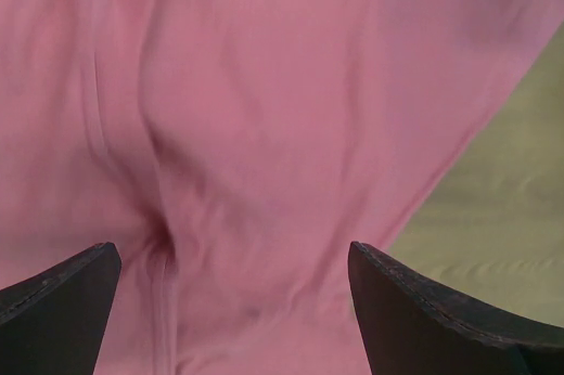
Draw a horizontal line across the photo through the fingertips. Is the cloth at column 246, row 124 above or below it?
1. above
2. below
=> 1
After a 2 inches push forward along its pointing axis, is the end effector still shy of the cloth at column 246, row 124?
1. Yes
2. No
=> 1
